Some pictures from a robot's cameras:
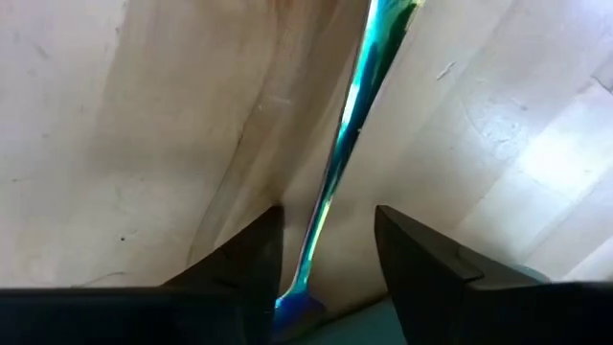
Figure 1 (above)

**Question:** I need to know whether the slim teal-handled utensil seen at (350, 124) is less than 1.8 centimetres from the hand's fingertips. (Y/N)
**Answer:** N

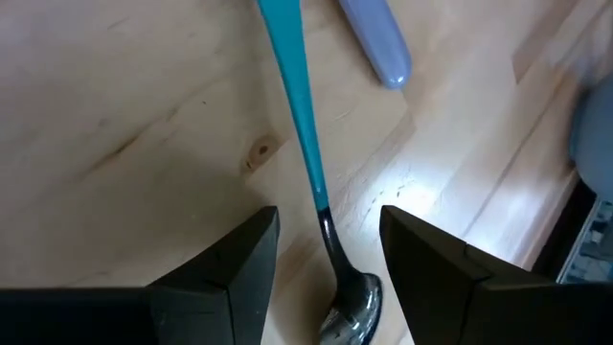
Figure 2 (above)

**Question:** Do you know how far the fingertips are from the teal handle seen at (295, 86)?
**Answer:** 5.1 centimetres

